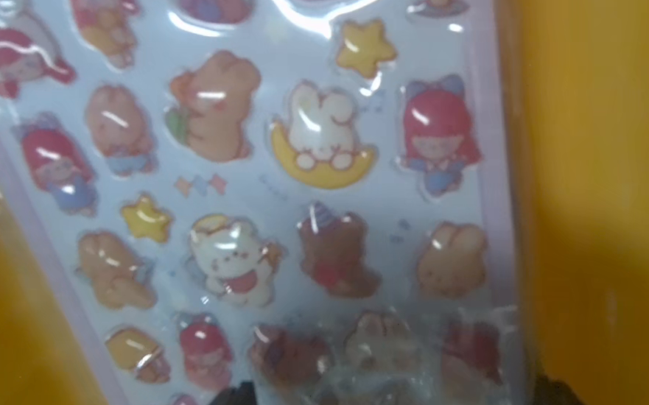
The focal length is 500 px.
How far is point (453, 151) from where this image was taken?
0.244 ft

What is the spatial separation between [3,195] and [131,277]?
27 millimetres

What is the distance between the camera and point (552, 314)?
86 millimetres

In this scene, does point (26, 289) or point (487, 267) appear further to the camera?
point (26, 289)

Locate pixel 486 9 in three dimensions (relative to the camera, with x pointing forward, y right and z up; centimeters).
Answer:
(6.3, 2.2, 2.5)

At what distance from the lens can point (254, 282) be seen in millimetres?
97

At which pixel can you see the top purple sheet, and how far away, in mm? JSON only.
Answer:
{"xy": [247, 85], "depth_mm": 77}

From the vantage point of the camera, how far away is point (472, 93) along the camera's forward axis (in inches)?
2.73

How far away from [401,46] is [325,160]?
0.070 feet

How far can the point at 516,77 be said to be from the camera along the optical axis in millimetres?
67

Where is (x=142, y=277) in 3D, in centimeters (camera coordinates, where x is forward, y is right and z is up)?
(10.3, -3.4, -1.2)

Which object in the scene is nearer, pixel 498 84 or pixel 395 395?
pixel 498 84

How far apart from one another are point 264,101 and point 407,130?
23 mm

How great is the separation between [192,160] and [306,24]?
31 mm

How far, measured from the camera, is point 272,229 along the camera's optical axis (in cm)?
9.0

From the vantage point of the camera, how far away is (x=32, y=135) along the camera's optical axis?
0.307 feet

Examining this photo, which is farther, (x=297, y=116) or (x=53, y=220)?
(x=53, y=220)

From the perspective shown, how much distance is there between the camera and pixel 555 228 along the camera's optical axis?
7.8 cm
